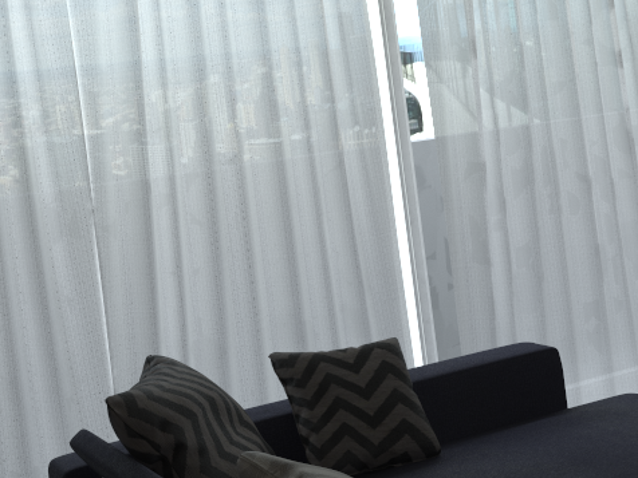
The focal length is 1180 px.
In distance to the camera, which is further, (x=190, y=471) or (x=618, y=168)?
(x=618, y=168)

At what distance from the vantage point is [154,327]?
3927mm

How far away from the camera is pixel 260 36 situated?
4.06 m

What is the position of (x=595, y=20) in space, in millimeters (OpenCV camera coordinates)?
(1128, -885, 4721)

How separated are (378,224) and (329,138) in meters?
0.37

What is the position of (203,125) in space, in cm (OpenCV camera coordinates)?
(-39, -38, 398)

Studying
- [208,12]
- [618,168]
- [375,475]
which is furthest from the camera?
[618,168]

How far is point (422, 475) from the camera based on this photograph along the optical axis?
329cm

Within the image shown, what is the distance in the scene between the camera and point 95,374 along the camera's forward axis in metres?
3.89

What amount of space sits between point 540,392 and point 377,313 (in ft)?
2.42

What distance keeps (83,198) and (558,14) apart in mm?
2002

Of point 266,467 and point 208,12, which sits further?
point 208,12

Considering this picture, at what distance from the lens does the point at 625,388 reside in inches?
190

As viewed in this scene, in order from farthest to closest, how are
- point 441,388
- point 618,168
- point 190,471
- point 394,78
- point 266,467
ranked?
point 618,168 → point 394,78 → point 441,388 → point 190,471 → point 266,467

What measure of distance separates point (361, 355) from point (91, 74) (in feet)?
4.14

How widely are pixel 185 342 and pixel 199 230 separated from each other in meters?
0.37

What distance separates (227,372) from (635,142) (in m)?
1.97

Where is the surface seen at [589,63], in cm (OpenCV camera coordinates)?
(109, -70, 469)

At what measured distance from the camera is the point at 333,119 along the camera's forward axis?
419 centimetres

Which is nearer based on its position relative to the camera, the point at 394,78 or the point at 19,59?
the point at 19,59

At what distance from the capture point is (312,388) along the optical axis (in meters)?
3.43

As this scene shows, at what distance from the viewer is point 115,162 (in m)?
3.94

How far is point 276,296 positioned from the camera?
4.19 meters
